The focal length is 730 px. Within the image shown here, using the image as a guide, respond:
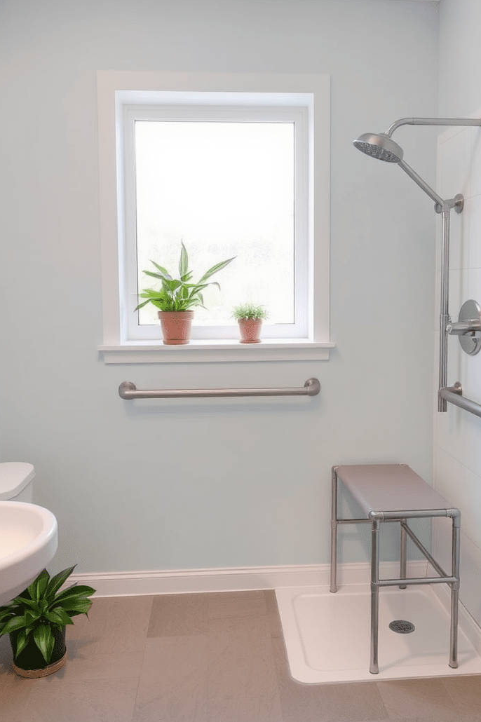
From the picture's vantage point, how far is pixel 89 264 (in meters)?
2.59

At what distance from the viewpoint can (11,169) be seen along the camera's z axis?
254cm

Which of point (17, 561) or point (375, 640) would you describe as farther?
point (375, 640)

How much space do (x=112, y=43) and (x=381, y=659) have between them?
2225 millimetres

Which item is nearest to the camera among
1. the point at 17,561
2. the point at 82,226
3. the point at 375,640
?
the point at 17,561

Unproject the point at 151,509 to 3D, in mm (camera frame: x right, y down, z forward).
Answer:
(-327, 549, 2694)

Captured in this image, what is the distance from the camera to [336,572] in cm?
269

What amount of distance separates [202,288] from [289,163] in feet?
1.96

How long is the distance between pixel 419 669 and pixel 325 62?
2051mm

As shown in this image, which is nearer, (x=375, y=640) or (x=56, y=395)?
(x=375, y=640)

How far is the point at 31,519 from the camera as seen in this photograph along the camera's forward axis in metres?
1.56

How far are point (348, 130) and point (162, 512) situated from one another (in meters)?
1.55

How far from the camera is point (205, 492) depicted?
2.70 meters

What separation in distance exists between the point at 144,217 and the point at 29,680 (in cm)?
163

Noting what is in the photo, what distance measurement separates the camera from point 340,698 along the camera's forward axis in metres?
2.04

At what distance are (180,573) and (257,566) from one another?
0.96 ft

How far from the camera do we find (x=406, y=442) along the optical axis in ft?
8.94

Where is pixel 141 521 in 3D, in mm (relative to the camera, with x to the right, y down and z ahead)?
(-367, 597, 2697)

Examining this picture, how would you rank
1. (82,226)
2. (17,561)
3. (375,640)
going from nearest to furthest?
(17,561) < (375,640) < (82,226)

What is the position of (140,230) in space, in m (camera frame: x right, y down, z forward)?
(-0.38, -0.49, 2.77)

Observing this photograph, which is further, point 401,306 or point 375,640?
point 401,306

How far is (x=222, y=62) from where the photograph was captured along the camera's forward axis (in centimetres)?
256

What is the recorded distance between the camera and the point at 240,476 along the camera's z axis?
270cm
